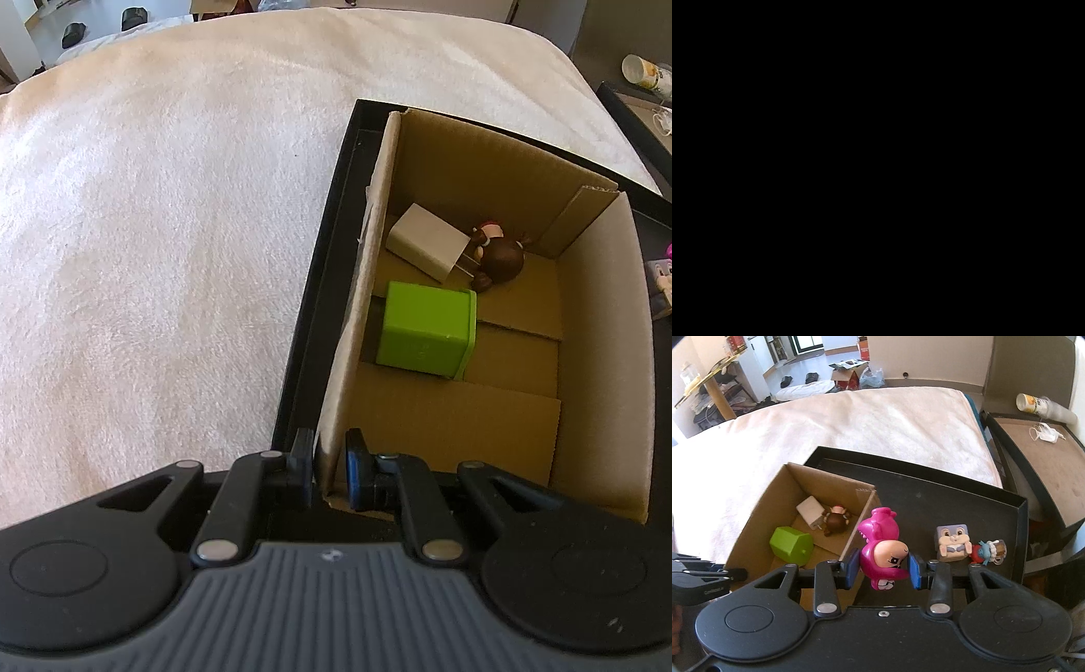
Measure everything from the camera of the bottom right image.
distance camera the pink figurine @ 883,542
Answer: Depth: 12.7 centimeters.
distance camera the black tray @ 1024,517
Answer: Depth: 25.3 centimeters.
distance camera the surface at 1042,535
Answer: Depth: 45.7 centimeters.
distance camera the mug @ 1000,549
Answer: Depth: 23.7 centimeters.
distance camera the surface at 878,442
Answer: Depth: 39.2 centimeters.
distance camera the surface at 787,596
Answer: Depth: 6.1 centimeters.
